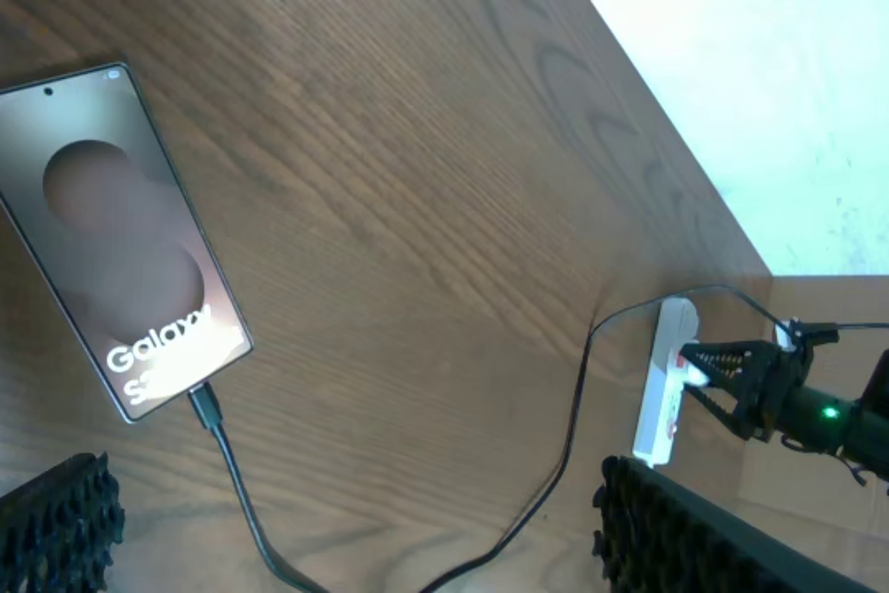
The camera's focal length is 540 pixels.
In this image, is the phone at x=58, y=132 less than 10 cm from the tips of the fingers?
1. Yes
2. No
-> 2. No
